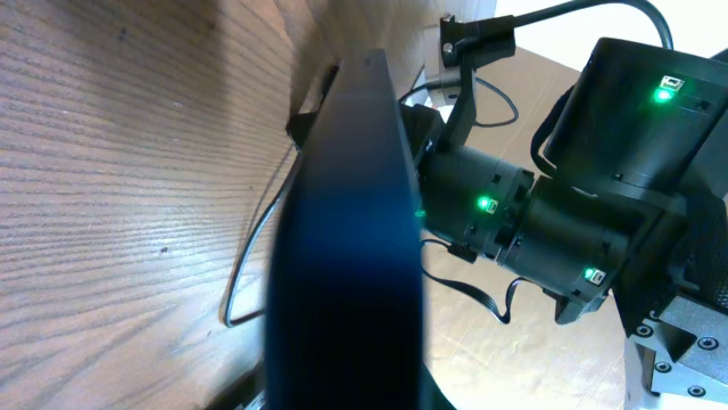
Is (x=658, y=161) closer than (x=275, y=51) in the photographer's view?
Yes

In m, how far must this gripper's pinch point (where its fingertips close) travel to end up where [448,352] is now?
0.887

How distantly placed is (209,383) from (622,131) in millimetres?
415

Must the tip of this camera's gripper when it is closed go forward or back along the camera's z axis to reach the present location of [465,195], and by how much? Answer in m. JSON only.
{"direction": "forward", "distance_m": 0.103}

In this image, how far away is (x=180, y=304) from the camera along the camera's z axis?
0.245m

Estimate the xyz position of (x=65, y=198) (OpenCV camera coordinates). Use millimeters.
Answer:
(-109, -2, 132)

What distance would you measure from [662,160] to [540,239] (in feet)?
0.200

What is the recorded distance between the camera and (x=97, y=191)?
14.2 cm

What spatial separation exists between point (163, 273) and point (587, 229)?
0.748 feet

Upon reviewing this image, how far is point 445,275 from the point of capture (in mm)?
906

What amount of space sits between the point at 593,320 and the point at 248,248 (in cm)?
82.6

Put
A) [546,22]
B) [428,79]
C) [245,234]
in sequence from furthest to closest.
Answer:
[546,22], [245,234], [428,79]

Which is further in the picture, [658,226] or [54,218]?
[658,226]

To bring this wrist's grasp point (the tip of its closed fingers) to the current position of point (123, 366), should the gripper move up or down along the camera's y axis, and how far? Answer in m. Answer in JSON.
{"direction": "down", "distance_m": 0.064}

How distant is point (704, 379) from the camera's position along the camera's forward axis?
169mm

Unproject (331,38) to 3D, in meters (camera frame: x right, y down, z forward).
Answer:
(-0.023, -0.110, 0.243)

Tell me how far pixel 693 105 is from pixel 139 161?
0.745 ft

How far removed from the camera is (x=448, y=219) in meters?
0.205

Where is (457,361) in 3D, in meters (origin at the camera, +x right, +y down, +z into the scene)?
(0.220, 0.377, 0.890)

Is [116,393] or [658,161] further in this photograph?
[116,393]

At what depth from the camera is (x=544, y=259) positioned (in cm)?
18.8

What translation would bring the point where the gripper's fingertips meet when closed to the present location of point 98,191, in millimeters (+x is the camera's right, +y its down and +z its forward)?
(-104, -39, 48)

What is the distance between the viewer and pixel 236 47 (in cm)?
16.9

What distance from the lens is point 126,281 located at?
0.185m

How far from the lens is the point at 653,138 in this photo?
15.5 cm

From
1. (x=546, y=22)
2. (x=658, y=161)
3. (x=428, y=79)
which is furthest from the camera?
(x=546, y=22)

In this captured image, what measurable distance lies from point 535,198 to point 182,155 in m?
0.175
